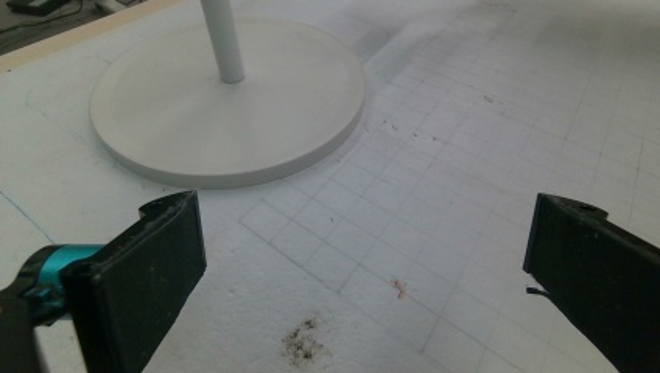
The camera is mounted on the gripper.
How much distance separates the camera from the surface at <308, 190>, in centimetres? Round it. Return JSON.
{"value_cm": 21}

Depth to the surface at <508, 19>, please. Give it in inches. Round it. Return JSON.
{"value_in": 15}

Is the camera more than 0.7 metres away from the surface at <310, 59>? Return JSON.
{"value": false}

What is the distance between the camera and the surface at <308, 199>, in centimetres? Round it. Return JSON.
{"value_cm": 21}

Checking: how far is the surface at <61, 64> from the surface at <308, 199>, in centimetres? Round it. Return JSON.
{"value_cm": 26}

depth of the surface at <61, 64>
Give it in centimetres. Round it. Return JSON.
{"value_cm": 29}

